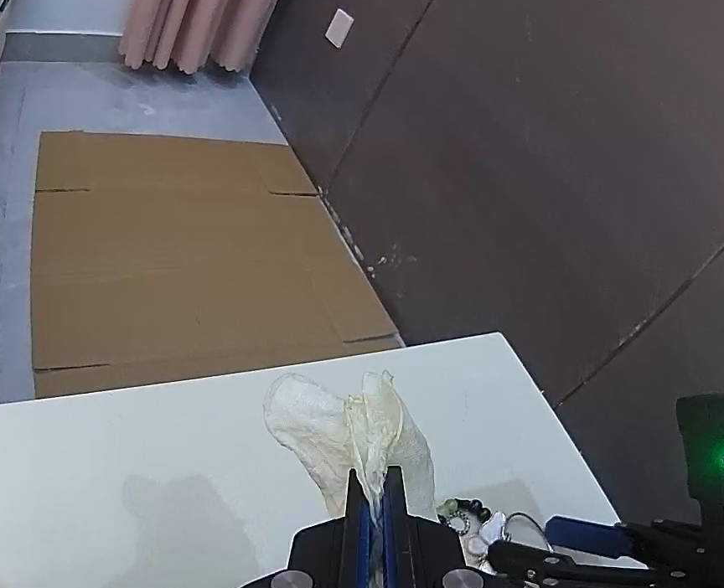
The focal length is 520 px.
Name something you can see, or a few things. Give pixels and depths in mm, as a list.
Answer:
- sheer pouch [361,433]: 121 mm

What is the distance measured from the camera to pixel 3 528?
161mm

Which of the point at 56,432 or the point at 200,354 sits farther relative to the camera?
the point at 200,354

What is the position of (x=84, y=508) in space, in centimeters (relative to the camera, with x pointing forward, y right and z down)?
(18.6, -12.2, 8.9)

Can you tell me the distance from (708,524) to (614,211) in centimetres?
61.3

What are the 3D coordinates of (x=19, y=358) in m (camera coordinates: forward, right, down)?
(0.659, -0.524, 0.082)

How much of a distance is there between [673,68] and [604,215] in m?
0.250

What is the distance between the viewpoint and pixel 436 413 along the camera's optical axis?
31.6cm

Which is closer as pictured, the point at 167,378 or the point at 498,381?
the point at 498,381

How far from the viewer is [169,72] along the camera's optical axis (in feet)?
4.868

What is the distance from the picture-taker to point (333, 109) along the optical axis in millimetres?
1243

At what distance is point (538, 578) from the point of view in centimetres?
20.2

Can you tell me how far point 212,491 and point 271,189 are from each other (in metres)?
1.077

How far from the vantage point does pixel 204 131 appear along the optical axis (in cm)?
130.8

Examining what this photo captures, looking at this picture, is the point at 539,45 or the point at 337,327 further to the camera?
the point at 337,327

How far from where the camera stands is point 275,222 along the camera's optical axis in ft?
3.765

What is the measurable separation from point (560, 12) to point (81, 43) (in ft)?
4.407

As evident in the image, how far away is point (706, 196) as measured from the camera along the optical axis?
1.832ft
